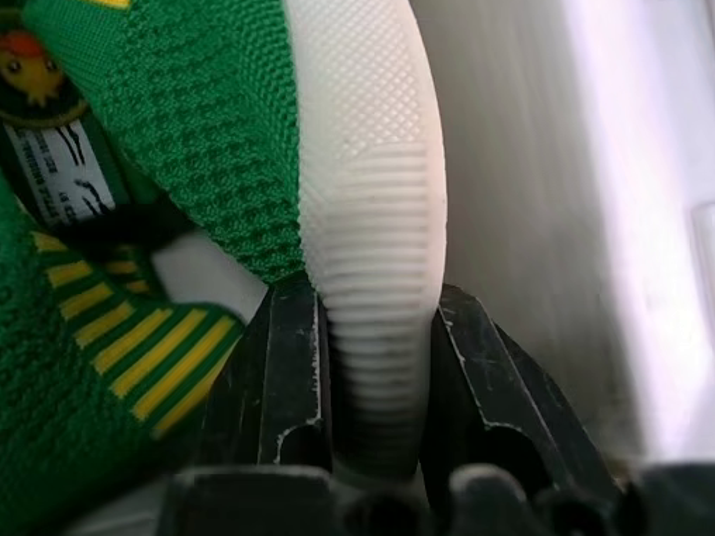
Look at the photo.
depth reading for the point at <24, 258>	8.8 centimeters
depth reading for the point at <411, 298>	7.7 centimeters
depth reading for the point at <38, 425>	9.0 centimeters
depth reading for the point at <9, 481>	8.8 centimeters
